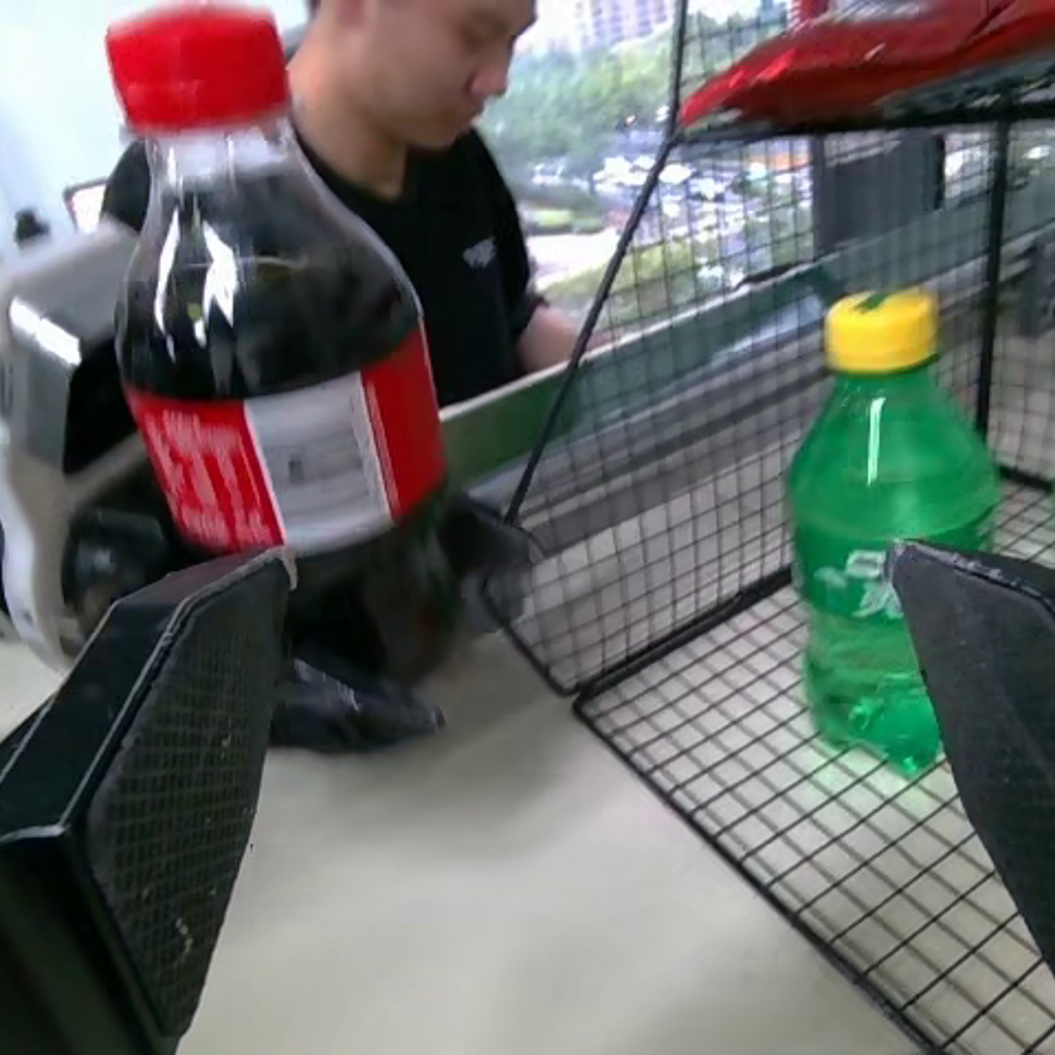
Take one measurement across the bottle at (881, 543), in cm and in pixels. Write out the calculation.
Physical span ≈ 15.1 cm
Edge pixels: (834, 743), (938, 309)
Span in pixels = √((938 - 834)² + (743 - 309)²) = 446 px
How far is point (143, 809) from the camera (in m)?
0.06
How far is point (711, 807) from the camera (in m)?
0.29
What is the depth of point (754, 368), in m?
0.48
